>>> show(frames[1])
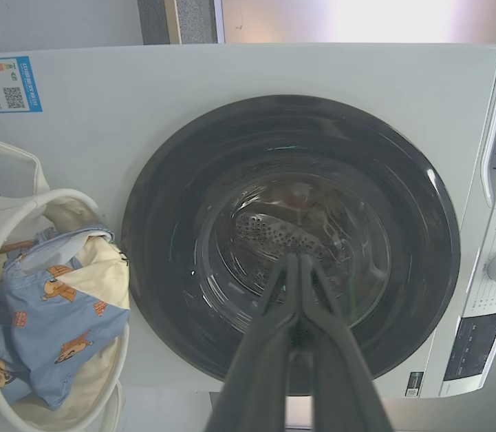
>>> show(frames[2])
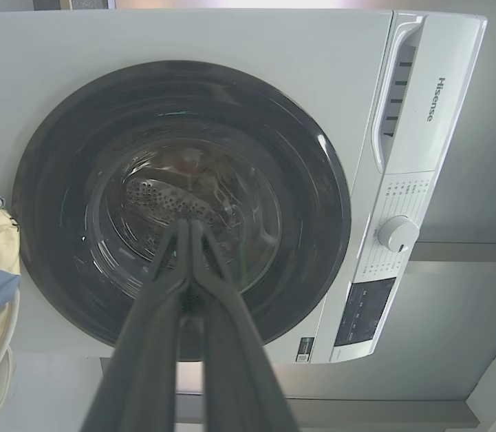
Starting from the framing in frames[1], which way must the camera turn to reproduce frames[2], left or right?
Right
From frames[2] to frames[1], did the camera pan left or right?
Left
